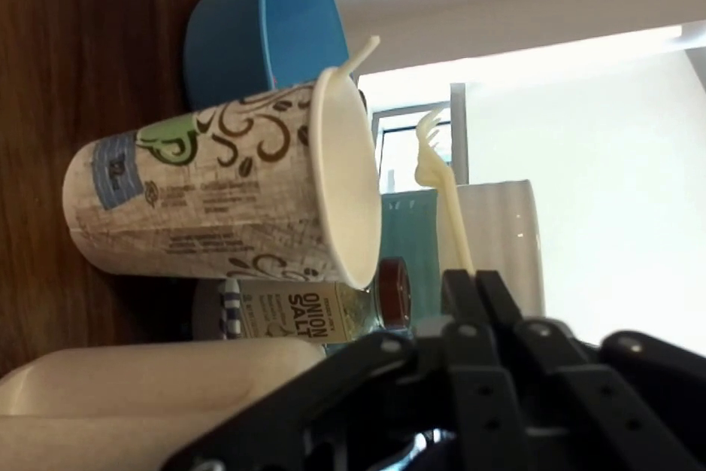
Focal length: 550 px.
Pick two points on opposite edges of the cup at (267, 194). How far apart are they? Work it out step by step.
True span ≈ 13.3 cm
Edges: (74, 240), (376, 169)
Span in pixels = √((376 - 74)² + (240 - 169)²) = 310 px
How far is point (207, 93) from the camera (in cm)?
31.0
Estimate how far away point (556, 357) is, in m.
0.117
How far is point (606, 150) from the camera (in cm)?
134.2
